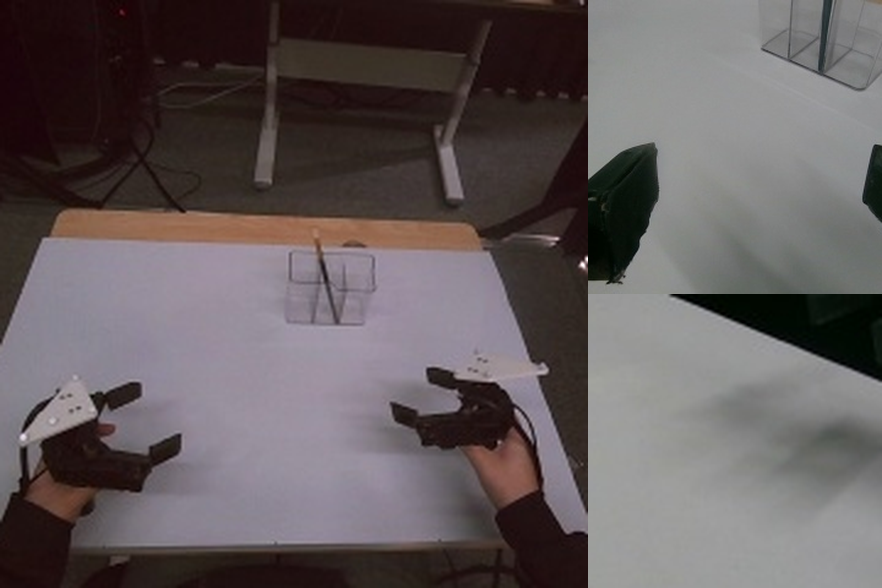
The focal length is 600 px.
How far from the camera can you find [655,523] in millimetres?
298

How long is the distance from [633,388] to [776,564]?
18.4 cm

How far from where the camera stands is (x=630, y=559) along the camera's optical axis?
0.267 meters

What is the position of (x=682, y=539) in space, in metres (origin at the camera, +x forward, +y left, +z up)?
(0.294, 0.025, -0.048)

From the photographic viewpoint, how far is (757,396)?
1.620 ft

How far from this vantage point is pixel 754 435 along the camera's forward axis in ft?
1.406

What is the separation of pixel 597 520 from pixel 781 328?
19.97 inches

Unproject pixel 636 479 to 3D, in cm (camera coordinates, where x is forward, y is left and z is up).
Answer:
(32.7, 5.4, -2.1)

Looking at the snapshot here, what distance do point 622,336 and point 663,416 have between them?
14.2 cm

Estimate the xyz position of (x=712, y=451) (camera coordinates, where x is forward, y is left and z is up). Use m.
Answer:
(0.386, 0.015, -0.007)

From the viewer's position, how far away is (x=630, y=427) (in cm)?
37.7

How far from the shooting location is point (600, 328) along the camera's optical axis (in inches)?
20.42

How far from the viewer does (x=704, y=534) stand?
30.6cm

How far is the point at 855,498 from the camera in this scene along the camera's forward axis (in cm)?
39.9

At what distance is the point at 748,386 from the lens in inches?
19.99
